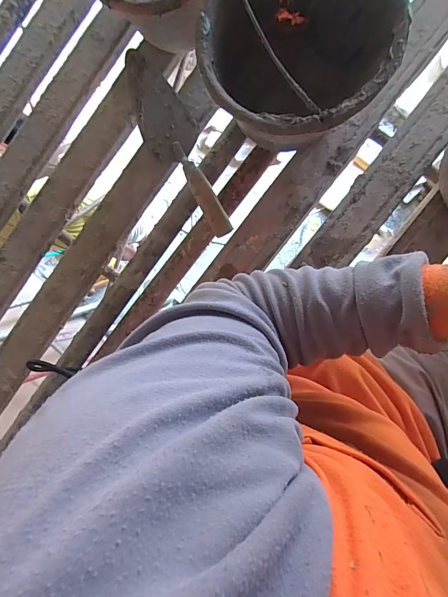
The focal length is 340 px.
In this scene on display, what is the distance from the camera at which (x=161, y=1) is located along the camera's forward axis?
0.43 metres

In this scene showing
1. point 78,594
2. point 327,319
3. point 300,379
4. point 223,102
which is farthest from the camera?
point 223,102

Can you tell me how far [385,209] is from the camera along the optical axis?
53.6cm

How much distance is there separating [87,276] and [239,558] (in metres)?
0.58

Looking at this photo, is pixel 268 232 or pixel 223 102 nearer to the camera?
pixel 223 102

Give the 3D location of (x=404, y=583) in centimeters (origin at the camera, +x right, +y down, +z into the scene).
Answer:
(6.9, 11.0, 13.1)

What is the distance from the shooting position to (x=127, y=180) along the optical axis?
579 mm

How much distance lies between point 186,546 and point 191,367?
89mm

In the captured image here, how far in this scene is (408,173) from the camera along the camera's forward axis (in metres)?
0.53

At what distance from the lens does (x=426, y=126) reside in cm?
52.9

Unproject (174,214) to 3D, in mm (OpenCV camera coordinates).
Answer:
(-84, -145, 586)

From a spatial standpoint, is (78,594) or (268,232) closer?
(78,594)

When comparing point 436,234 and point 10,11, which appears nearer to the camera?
point 436,234

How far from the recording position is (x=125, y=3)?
436 mm

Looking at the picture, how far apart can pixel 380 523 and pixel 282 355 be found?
115 mm

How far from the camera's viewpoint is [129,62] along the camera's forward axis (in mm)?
536

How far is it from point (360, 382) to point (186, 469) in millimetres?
298

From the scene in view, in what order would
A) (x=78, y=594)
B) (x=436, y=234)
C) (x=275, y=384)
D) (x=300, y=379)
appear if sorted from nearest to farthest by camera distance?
(x=78, y=594) < (x=275, y=384) < (x=300, y=379) < (x=436, y=234)

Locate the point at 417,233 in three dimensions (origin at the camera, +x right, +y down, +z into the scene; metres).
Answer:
(0.297, -0.100, 0.523)

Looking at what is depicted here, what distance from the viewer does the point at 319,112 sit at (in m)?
0.38

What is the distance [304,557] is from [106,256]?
560 millimetres

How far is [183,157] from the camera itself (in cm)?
57.2

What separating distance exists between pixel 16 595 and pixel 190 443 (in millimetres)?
58
